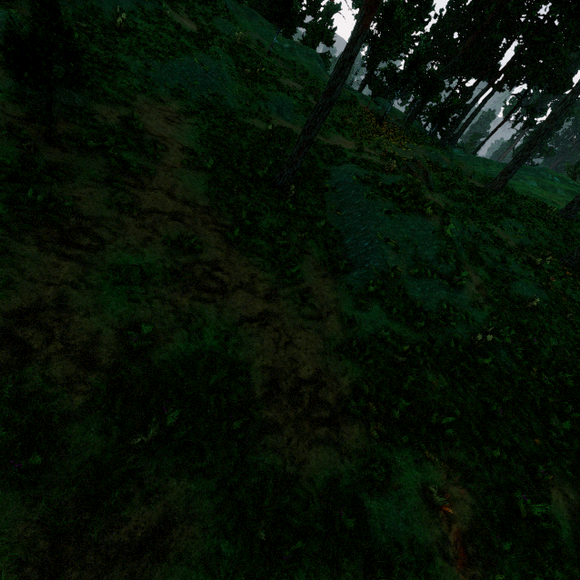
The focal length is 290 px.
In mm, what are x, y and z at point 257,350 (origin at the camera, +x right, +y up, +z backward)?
(-783, -1476, -7077)

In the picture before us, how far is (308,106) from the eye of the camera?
22228 millimetres

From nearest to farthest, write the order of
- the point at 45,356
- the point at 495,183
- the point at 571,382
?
the point at 45,356 < the point at 571,382 < the point at 495,183

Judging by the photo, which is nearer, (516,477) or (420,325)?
(516,477)

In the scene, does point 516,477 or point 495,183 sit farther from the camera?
point 495,183

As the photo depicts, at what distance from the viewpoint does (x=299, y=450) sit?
5904 millimetres

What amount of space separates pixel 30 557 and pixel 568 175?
101044 millimetres

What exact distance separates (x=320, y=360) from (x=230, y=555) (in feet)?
14.3

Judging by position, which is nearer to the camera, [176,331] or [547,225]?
[176,331]

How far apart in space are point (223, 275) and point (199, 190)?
13.1 ft

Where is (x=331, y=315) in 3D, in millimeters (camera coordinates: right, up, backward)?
(1310, -796, -9194)

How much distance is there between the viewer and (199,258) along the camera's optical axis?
8173 millimetres

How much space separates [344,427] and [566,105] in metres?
29.7

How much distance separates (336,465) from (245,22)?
42579mm

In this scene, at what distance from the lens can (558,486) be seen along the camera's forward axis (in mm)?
7381

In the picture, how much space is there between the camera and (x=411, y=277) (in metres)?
10.9

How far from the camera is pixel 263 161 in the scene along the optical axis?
43.0 feet

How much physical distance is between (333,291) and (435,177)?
18394mm

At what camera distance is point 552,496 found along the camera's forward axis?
7.07 metres

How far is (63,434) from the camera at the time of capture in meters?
4.28

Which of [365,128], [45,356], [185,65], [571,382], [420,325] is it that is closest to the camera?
[45,356]

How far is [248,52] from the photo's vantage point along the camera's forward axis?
21153 mm

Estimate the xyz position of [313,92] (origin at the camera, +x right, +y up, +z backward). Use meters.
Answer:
(2.08, 17.64, -26.00)
